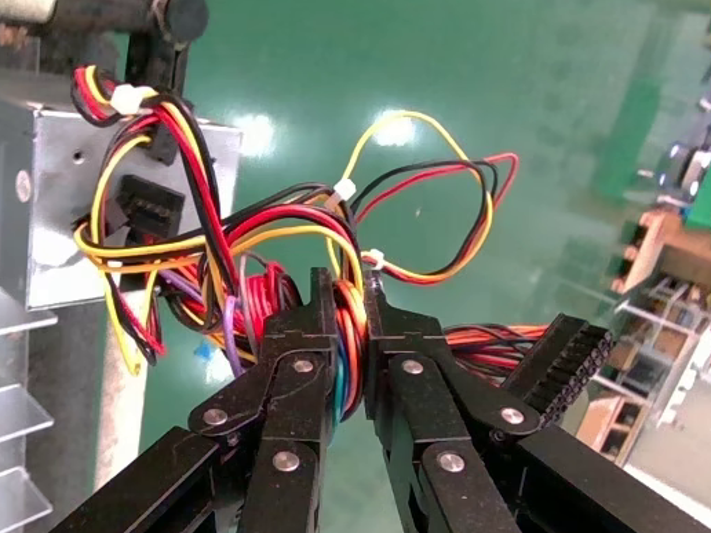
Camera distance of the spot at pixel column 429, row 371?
approx. 11.5 centimetres
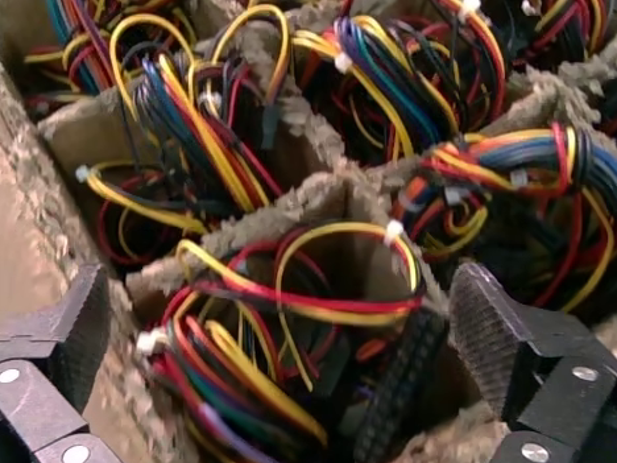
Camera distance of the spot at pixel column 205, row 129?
approx. 18.8 centimetres
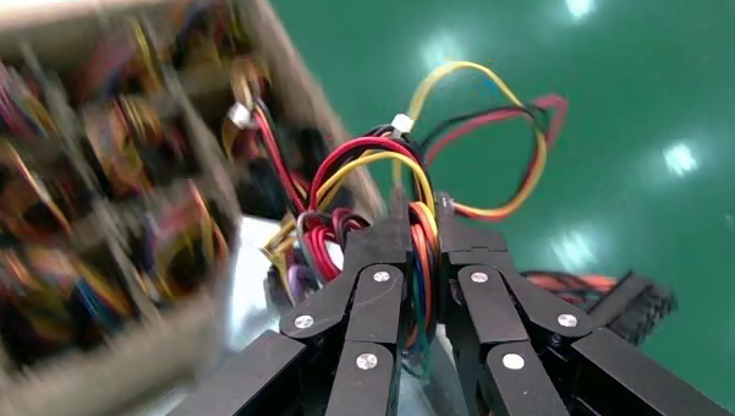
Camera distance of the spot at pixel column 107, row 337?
approx. 39.7 centimetres
